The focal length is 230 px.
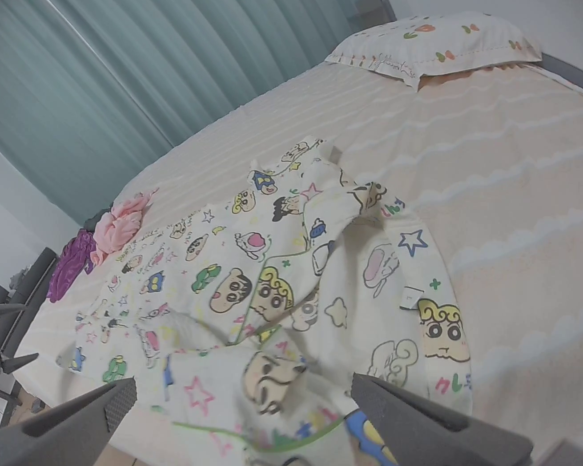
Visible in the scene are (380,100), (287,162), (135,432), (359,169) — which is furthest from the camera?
(380,100)

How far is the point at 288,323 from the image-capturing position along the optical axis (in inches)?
7.20

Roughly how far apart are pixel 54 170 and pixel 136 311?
2453 mm

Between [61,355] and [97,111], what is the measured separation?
6.183ft

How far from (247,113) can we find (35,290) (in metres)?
2.51

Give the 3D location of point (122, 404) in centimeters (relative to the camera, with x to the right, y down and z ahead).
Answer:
(-6.2, 6.5, 5.7)

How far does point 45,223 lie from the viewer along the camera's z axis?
5.163ft

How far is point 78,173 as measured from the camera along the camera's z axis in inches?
61.16

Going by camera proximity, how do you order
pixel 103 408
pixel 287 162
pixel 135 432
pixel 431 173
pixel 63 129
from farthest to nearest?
pixel 63 129, pixel 287 162, pixel 431 173, pixel 135 432, pixel 103 408

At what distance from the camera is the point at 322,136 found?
420 mm

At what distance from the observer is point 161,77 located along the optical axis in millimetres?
1255

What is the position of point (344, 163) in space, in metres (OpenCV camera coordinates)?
(0.075, -0.097, 0.323)

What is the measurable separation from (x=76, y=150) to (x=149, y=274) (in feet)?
6.87

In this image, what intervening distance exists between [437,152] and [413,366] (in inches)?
9.68

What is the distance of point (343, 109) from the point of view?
0.48 m

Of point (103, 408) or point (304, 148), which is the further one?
point (304, 148)

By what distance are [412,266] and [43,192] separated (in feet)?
10.07

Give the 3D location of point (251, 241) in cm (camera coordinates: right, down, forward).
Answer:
(-4.9, 1.1, 28.1)

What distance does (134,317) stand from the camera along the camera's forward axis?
24.9cm

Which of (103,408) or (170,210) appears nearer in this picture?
(103,408)

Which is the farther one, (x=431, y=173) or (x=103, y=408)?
(x=431, y=173)

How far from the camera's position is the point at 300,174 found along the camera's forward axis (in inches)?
13.58

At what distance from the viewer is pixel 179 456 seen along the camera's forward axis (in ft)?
0.41
